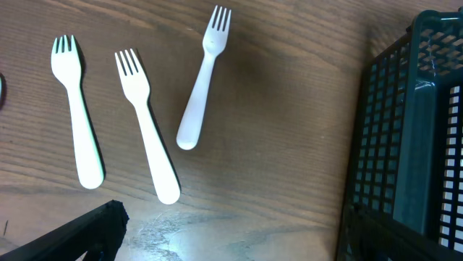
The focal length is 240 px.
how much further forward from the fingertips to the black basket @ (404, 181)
7.9 centimetres
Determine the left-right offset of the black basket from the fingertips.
13.7 centimetres to the right
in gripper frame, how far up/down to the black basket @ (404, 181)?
4.6 centimetres down
